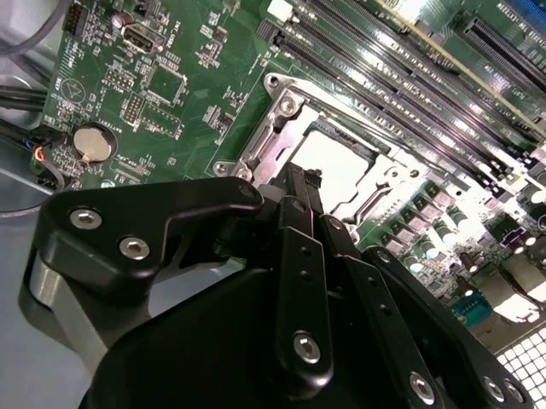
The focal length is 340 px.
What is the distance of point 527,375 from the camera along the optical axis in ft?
0.649

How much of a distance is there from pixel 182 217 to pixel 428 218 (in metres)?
0.165

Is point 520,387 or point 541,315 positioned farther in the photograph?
point 541,315

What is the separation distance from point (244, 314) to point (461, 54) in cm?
15.9

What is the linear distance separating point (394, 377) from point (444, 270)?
0.623 feet

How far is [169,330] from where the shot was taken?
0.063m

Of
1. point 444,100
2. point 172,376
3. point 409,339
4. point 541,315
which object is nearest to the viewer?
point 172,376

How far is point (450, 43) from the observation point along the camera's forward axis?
156 mm

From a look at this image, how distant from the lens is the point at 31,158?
204 mm

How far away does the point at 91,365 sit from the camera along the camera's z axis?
0.065 meters

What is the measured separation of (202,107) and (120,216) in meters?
0.111

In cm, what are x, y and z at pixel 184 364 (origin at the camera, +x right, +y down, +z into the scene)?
(-1.5, 2.8, 5.9)

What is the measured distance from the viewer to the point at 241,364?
0.063m

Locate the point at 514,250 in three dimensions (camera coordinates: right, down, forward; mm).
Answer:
(149, 30, 205)

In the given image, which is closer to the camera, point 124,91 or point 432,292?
point 124,91

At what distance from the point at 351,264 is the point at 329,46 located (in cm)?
10.6

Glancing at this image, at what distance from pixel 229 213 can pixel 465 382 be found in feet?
0.243

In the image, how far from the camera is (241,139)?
18.3 cm

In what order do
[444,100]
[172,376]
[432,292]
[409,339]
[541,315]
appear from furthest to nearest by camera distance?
1. [432,292]
2. [541,315]
3. [444,100]
4. [409,339]
5. [172,376]

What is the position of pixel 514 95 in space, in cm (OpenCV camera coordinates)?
(12.2, -5.4, 16.7)

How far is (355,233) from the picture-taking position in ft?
0.699

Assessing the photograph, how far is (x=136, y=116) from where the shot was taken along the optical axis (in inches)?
7.01

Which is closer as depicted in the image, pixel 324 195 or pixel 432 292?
pixel 324 195
